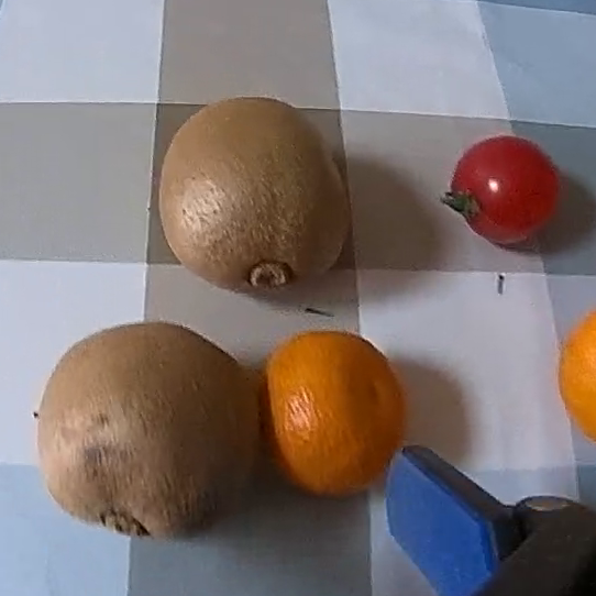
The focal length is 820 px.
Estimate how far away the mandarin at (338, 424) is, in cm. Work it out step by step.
True size ≈ 4.2 cm
Opposite edges: (329, 330), (345, 496)
Size in pixels = √((345 − 329)² + (496 − 330)²) = 167 px
Depth = focal length × true size / size in pixels = 820 × 4.2 / 167 = 20.6 cm
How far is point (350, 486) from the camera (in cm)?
19.6
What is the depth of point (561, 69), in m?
0.289
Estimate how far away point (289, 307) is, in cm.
23.9
